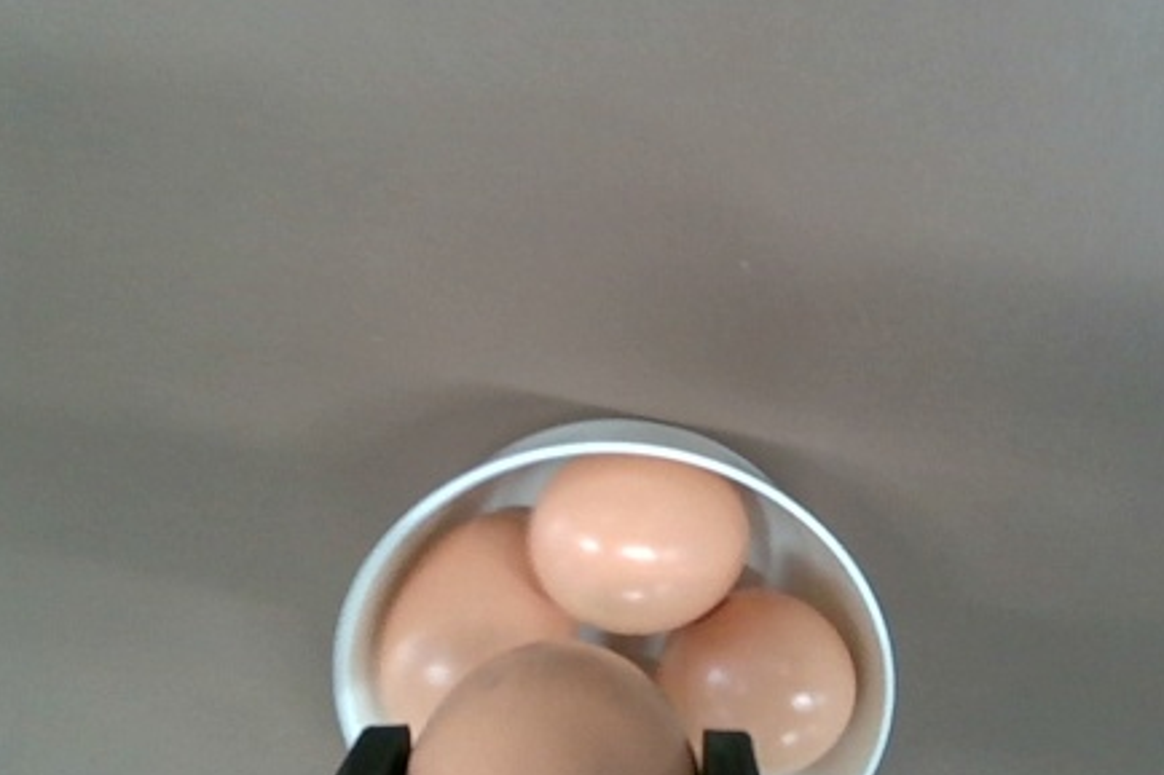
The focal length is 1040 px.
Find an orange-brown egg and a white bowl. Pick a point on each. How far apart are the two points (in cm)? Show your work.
Orange-brown egg: at (763, 666), depth ≈ 21.9 cm
White bowl: at (797, 553), depth ≈ 23.1 cm
Gap in the image plane ≈ 2.4 cm
Depth gap = 23.1 − 21.9 = 1.2 cm
Total distance = √(gap in the image plane² + depth gap²) = √(2.4² + 1.2²) = 2.7 cm
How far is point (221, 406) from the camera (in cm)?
25.2
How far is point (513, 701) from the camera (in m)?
0.151
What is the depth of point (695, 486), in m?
0.213
